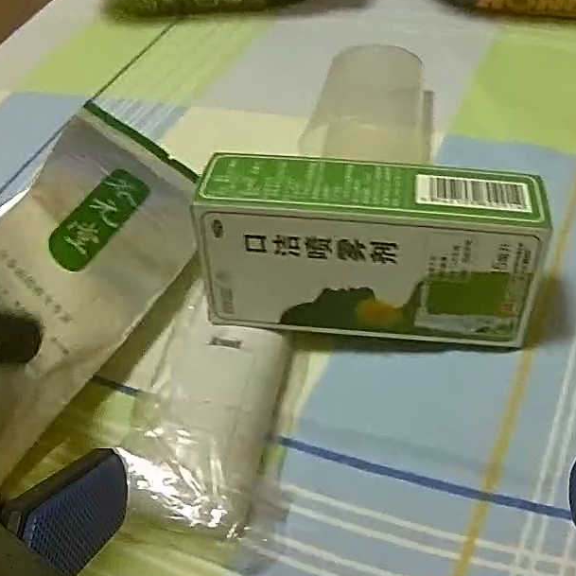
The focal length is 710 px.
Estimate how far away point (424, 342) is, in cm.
25.7
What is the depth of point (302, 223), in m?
0.22
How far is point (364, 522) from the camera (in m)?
0.21
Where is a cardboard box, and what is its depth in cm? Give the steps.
Location: (344, 247)
Endpoints: (197, 236), (542, 262)
Span in the image = √((542 − 197)² + (262 − 236)²) = 346 px
True span ≈ 11.2 cm
Distance = focal length × true span / span in the image = 710 × 11.2 / 346 = 23.0 cm
